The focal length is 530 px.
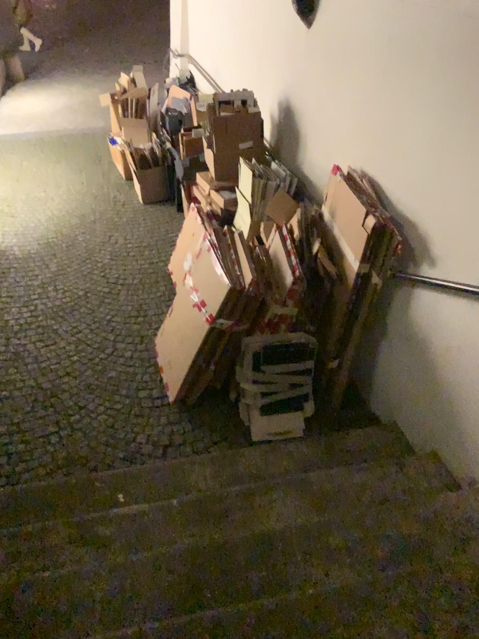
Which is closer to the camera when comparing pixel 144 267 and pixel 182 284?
pixel 182 284

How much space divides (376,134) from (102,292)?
2.39 m

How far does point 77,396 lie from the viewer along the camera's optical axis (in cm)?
320

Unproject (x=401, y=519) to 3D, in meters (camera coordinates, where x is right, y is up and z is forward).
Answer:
(0.64, -0.81, 2.08)

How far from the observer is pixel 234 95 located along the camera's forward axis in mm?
3900

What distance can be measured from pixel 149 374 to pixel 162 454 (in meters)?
0.67

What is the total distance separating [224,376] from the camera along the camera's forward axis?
313 cm

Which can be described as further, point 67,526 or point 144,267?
point 144,267

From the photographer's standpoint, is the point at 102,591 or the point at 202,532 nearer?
the point at 102,591

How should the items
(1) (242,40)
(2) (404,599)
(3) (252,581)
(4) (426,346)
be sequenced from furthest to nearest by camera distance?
(1) (242,40), (4) (426,346), (3) (252,581), (2) (404,599)

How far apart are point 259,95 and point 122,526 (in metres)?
3.21

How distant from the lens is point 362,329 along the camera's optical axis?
9.32ft

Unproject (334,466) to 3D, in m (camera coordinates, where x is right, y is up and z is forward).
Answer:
(0.46, -0.74, 2.53)

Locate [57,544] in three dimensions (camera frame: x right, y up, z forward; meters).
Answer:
(-0.72, -0.93, 2.12)

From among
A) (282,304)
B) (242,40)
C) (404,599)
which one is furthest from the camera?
(242,40)

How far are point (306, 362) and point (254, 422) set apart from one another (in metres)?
0.44

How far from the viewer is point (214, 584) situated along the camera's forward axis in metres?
1.83

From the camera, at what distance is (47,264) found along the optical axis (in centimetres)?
439

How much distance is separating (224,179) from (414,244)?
178 centimetres

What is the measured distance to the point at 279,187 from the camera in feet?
10.6

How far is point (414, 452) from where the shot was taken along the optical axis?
2.61 metres

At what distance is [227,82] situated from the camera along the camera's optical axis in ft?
16.1

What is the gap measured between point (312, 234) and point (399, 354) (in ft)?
2.65
